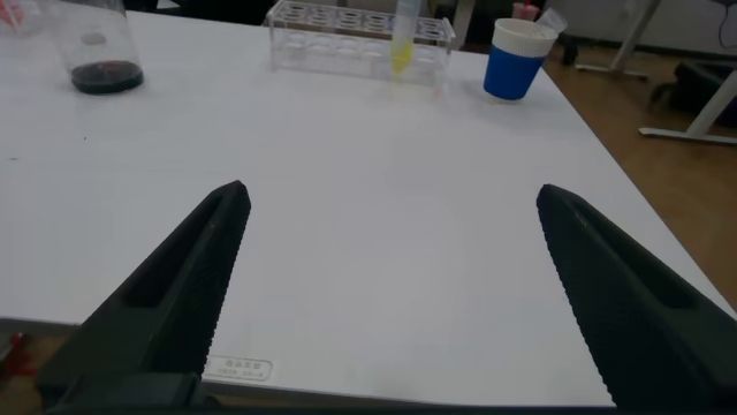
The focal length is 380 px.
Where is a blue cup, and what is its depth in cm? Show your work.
Location: (523, 40)
Opposite edges: (489, 54), (540, 64)
Size in pixels = √((540 - 489)² + (64 - 54)²) = 52 px
Actual size ≈ 6.4 cm
Depth = focal length × actual size / size in pixels = 380 × 6.4 / 52 = 46.8 cm
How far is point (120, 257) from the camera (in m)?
0.266
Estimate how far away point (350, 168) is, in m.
0.369
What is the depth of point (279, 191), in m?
0.335
